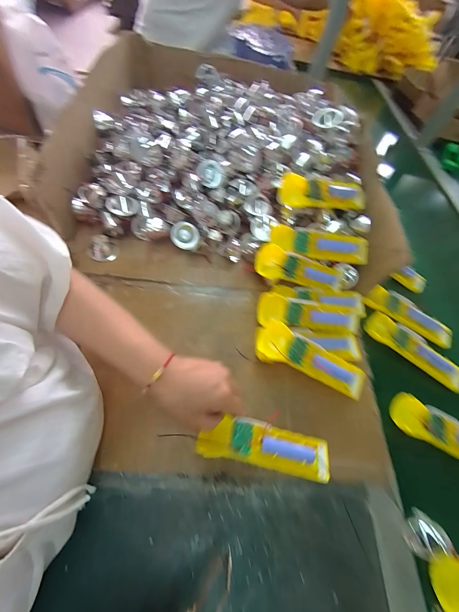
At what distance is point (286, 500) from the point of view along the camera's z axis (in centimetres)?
29.1

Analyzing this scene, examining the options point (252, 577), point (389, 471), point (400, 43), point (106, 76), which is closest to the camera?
point (252, 577)

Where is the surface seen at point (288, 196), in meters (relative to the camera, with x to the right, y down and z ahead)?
(0.096, -0.179, 0.391)

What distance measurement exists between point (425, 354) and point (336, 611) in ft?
1.10

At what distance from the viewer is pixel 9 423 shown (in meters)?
0.17

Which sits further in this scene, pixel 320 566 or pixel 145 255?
pixel 145 255

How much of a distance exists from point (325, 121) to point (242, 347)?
418mm

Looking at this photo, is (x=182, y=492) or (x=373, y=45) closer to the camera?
(x=182, y=492)

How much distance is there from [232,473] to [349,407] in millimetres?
181

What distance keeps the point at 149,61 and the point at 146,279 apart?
0.54 metres

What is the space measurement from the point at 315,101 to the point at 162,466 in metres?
0.68

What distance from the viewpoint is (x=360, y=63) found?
36.01 inches

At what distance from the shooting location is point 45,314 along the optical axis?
0.811 ft

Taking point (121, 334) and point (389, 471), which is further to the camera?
point (389, 471)

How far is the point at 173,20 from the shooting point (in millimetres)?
739

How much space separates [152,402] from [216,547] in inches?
6.73

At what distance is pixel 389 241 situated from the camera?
1.153 ft

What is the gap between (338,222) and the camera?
40.6 centimetres

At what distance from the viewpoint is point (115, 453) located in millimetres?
288

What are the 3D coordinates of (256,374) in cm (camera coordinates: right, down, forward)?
(3.9, 9.9, 34.6)

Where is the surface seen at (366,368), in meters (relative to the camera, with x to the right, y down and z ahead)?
(0.208, 0.096, 0.364)

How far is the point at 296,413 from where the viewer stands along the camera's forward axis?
13.06 inches

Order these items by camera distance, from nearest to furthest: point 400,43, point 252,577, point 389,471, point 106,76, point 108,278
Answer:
1. point 252,577
2. point 389,471
3. point 108,278
4. point 106,76
5. point 400,43
